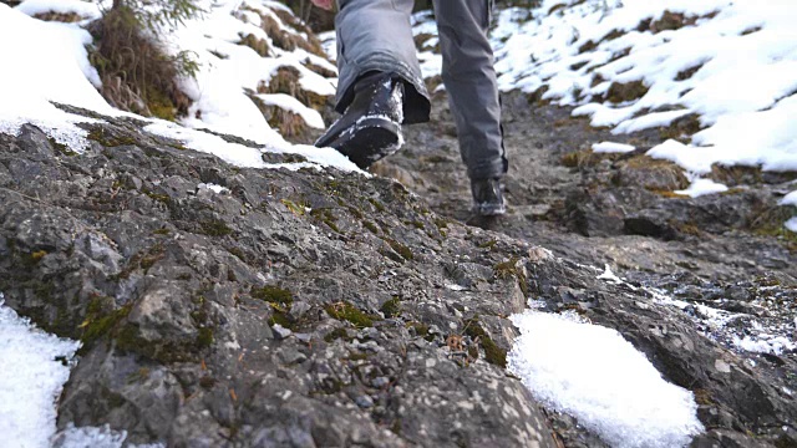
In camera coordinates, the dark hiking boot at (369, 121) has a depth of 1.28 m.
In reality, the boot sole at (367, 141) is 0.11 m wide.
The direct distance between the dark hiking boot at (369, 121) and the boot sole at (367, 141) works out to 0.06 m.
